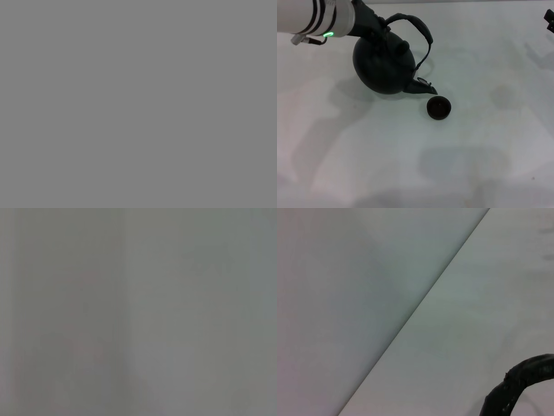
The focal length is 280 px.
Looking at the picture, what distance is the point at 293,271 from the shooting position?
0.31m

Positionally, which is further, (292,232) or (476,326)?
(476,326)

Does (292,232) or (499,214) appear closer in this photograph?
(292,232)

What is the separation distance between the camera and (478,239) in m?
0.56

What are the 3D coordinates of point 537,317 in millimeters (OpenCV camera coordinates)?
(175, 8, 405)

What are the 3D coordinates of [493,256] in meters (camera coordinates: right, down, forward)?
(0.142, -0.101, 0.513)

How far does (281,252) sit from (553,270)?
1.280 feet

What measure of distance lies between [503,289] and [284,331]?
0.33 meters

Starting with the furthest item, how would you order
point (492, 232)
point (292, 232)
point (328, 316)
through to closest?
1. point (492, 232)
2. point (328, 316)
3. point (292, 232)

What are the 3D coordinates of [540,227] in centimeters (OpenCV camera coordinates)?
(22.7, -15.4, 51.6)

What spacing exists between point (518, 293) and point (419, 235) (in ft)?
0.60

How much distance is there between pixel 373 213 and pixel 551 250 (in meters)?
0.30

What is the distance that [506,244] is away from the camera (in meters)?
0.52

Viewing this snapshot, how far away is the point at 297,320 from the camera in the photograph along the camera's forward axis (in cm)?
33.3

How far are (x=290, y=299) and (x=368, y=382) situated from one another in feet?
0.62

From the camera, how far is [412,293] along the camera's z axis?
0.49 meters

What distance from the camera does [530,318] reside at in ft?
1.34

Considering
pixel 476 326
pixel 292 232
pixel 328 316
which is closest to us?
pixel 292 232

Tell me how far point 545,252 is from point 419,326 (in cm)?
24.5

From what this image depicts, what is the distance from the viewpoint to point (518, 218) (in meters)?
0.55

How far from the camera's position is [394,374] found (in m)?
0.43

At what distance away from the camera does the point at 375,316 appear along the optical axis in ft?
1.44

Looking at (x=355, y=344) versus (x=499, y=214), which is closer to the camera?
(x=355, y=344)
